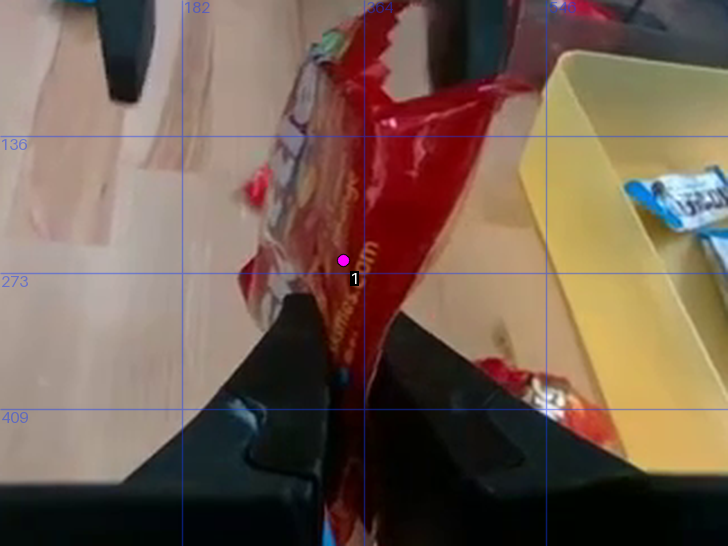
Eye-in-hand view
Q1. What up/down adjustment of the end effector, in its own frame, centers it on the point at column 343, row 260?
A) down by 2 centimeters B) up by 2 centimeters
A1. B)

